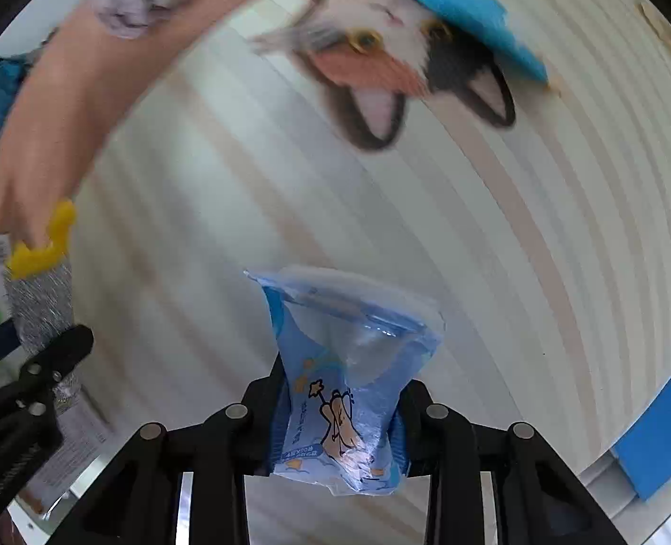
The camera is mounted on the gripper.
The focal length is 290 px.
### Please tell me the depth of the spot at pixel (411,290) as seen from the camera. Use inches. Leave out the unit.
5.7

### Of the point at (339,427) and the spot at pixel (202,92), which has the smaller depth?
point at (339,427)

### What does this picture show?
A black gripper holds a blue and clear plastic packet over a pale striped surface with a cartoon cat face on it, while a person's hand holds something yellow and silver at the left.

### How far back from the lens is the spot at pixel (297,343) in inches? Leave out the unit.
3.6

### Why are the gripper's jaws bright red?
They aren't red; the gripper's jaws are black.

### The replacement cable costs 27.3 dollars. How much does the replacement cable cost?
27.3 dollars

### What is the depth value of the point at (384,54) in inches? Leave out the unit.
4.8

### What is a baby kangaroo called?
A joey

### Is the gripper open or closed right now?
It is partly closed, gripping a plastic packet between its jaws.

